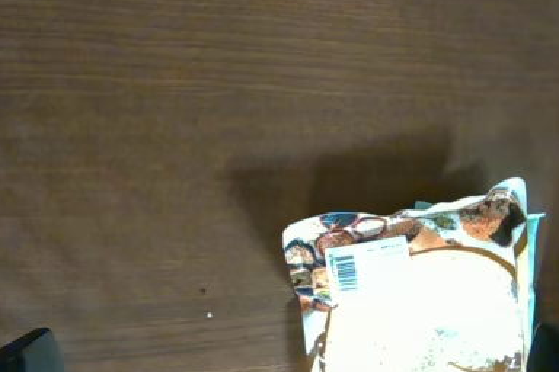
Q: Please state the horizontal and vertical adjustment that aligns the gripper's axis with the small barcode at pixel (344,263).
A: Right 2.8 centimetres, then down 9.0 centimetres.
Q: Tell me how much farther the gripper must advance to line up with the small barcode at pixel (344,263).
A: About 16.0 centimetres.
